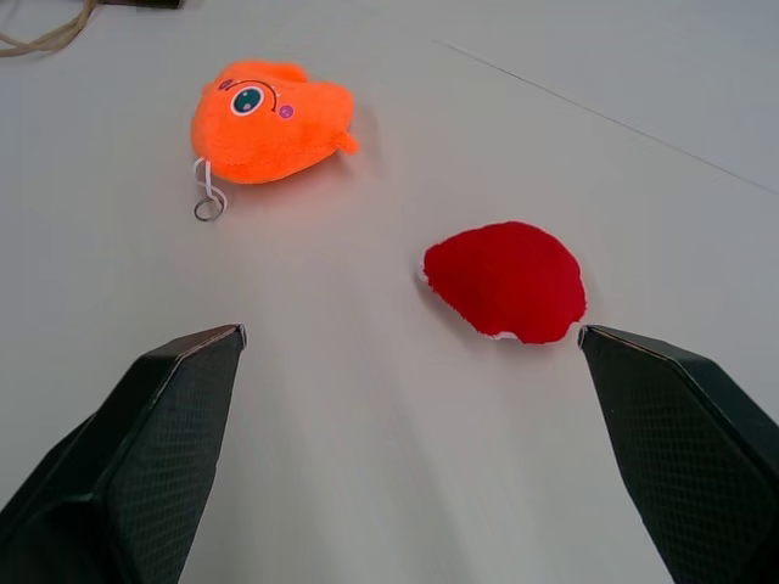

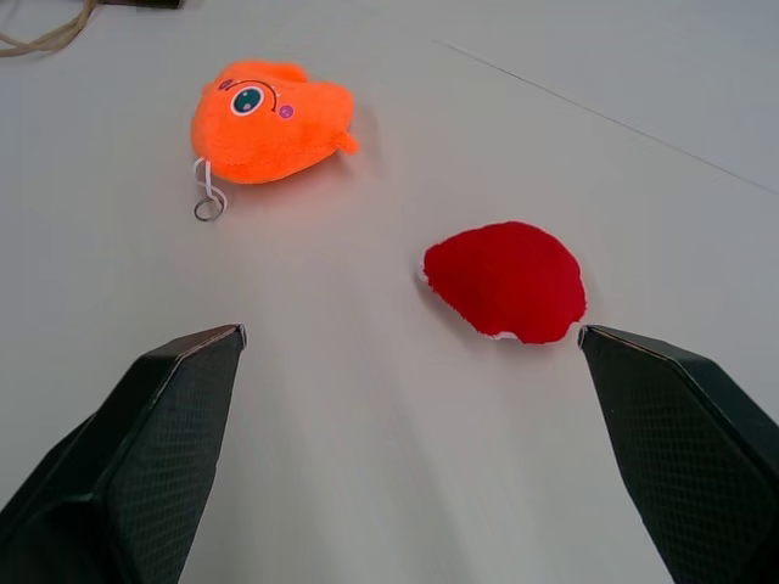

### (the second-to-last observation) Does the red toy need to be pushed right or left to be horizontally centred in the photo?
left

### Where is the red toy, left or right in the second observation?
right

